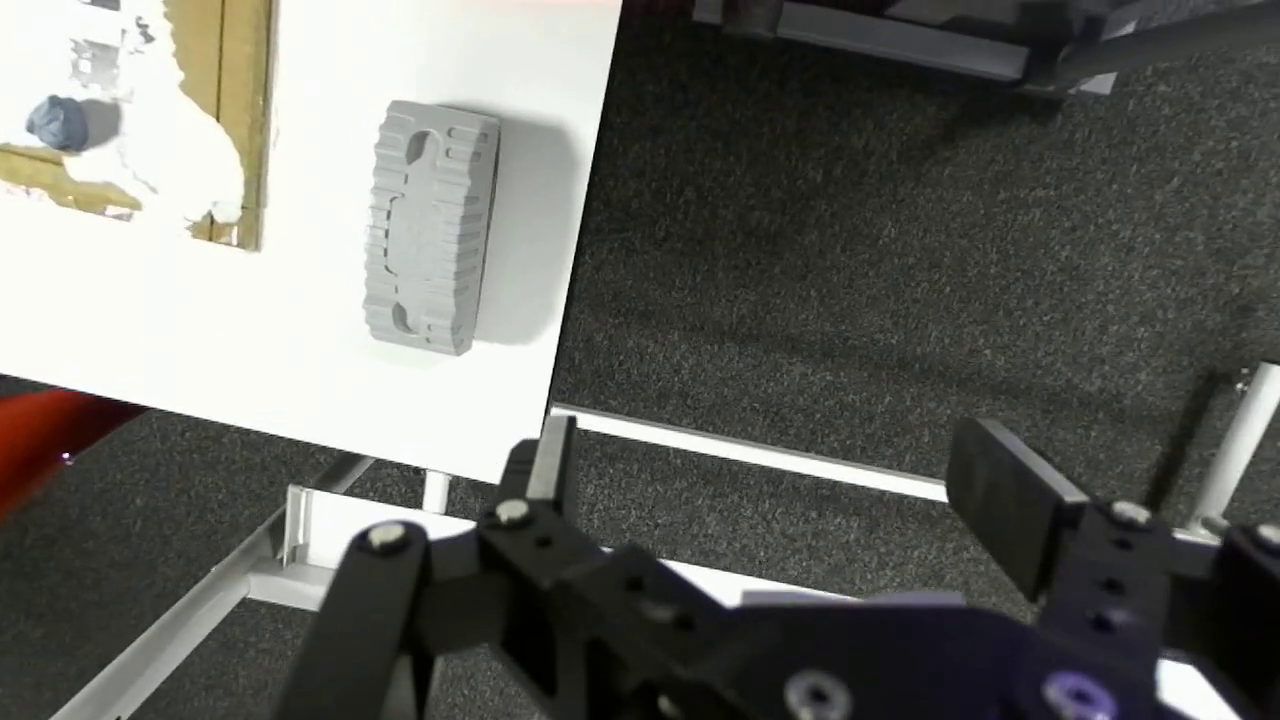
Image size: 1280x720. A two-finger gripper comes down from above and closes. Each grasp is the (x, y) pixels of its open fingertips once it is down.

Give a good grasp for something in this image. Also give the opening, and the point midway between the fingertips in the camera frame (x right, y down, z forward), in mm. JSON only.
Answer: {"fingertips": [[364, 217], [505, 259]], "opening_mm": 83, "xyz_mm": [-111, -69, 391]}

